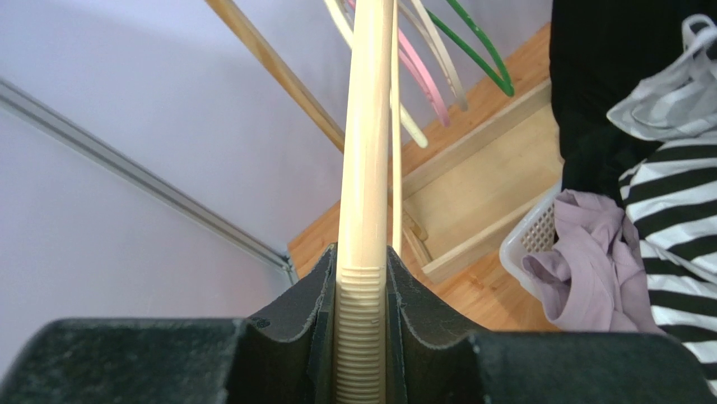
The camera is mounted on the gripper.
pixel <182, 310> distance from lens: 0.588 m
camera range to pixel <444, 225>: 0.744 m
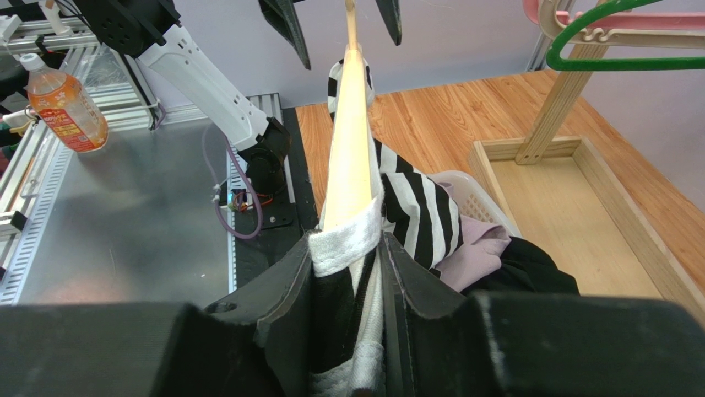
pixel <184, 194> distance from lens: 0.707 m
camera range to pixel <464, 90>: 0.902 m
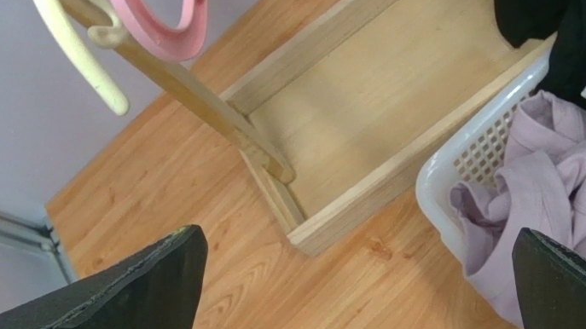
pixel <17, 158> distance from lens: 0.785 m
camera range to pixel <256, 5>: 0.821 m
